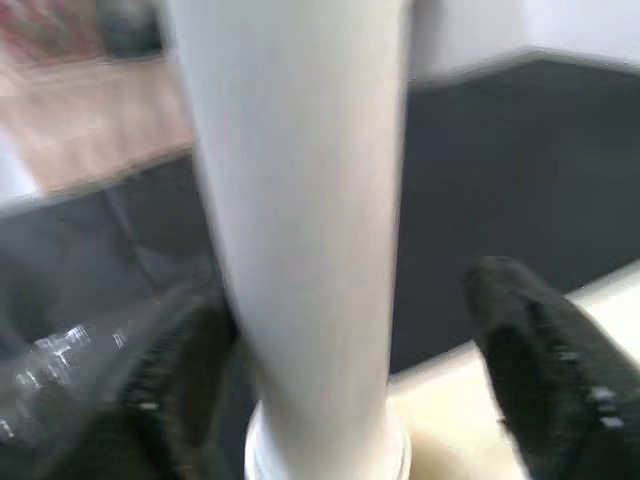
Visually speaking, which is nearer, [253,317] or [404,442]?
[253,317]

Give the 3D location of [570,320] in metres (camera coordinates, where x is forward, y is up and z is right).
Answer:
(0.066, -0.014, 0.041)

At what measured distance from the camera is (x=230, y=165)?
63 mm

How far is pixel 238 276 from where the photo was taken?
74 mm

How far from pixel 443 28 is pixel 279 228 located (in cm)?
94.0

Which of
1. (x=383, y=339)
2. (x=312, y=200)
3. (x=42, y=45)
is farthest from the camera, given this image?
(x=42, y=45)

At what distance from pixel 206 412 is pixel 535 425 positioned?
0.189ft

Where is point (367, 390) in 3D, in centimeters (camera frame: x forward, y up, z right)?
(8.9, -3.4, 1.0)

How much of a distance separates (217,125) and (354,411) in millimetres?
66

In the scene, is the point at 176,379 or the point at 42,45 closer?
the point at 176,379

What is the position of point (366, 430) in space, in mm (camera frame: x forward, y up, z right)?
(95, -46, 11)

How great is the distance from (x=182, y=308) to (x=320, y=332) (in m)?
0.028

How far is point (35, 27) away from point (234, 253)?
3.431 ft

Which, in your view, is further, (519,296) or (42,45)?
(42,45)

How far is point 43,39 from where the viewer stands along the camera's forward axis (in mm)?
843

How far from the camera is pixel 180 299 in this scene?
82 millimetres

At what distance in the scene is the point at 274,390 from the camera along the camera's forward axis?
8.7 cm

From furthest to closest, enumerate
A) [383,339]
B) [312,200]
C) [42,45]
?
[42,45] → [383,339] → [312,200]

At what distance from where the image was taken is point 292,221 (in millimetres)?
64

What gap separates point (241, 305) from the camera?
7.7 cm

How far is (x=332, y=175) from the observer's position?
0.061 metres

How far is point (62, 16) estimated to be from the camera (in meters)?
0.836

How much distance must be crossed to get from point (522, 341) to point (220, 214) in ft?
0.188
